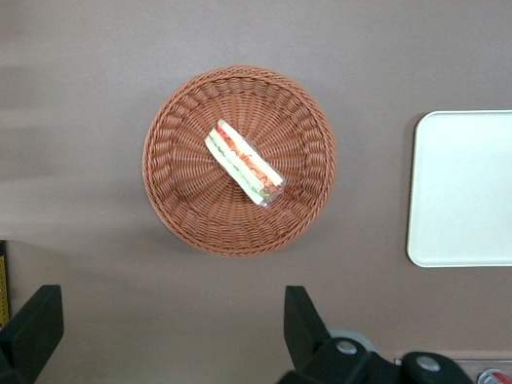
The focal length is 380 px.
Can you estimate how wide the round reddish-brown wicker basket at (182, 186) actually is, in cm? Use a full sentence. The physical width of the round reddish-brown wicker basket at (182, 186) comes out to 29.2 centimetres.
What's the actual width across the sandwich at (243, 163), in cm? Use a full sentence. Edge to edge, the sandwich at (243, 163) spans 5.2 centimetres.
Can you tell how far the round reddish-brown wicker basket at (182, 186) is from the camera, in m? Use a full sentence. Looking through the camera, the round reddish-brown wicker basket at (182, 186) is about 0.628 metres away.
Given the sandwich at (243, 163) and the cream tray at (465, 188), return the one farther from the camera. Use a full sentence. Between the sandwich at (243, 163) and the cream tray at (465, 188), the one lying at greater depth is the cream tray.
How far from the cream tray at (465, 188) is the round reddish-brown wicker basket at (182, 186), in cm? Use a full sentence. The round reddish-brown wicker basket at (182, 186) and the cream tray at (465, 188) are 47.3 centimetres apart.
